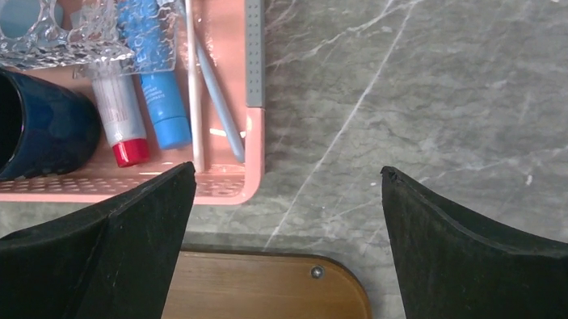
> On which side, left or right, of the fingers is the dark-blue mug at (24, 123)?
left
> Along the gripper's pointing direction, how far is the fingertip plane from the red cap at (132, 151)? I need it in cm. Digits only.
9.8
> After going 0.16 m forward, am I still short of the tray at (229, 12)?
yep
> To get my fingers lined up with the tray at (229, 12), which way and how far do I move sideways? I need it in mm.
59 left
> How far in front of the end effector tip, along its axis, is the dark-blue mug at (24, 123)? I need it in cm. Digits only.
8.1
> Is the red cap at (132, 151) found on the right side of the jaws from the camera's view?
nope
